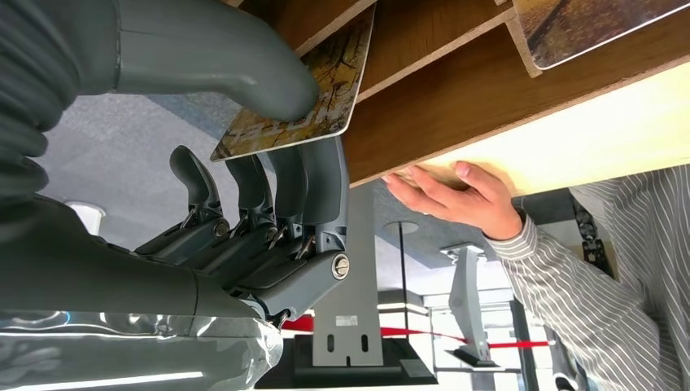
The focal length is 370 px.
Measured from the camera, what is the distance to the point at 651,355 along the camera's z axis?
42.8 cm

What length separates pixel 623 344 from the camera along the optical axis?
0.43 meters

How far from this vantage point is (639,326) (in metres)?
0.43
